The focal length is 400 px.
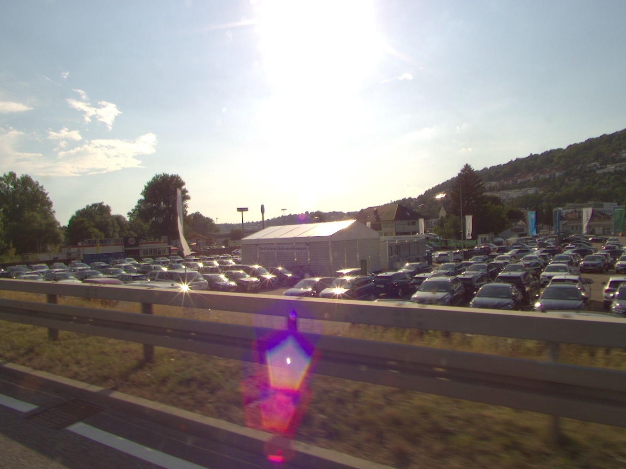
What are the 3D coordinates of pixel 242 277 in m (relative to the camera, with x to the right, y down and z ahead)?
(-5.68, 3.35, 31.90)

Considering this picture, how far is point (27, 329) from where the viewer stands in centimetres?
610

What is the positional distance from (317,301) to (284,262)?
1754 centimetres

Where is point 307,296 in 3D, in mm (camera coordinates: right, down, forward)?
(-324, 3337, 22503)

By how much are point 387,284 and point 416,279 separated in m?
1.80

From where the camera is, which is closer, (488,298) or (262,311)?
(488,298)

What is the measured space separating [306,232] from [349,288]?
786 inches

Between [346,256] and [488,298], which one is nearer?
[488,298]

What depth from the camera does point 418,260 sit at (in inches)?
2192

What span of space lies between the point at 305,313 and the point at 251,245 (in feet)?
73.3

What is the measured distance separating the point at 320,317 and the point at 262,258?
22.9 meters

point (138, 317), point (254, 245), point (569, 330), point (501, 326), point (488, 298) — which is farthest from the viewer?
point (254, 245)

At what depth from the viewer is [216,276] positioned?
3543 centimetres

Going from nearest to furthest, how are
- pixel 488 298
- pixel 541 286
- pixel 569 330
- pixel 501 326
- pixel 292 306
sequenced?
pixel 569 330
pixel 501 326
pixel 488 298
pixel 292 306
pixel 541 286

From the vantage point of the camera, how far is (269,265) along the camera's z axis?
41682 millimetres

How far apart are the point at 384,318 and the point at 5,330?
1143cm

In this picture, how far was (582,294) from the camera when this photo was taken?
17181 mm

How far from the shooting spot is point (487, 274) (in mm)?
31431

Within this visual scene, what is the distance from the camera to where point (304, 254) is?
38992 mm

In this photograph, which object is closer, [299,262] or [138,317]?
[138,317]

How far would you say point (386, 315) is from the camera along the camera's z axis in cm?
1451

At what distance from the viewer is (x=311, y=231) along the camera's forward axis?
4180 cm

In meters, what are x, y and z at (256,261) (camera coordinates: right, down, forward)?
(-6.04, 2.78, 42.75)
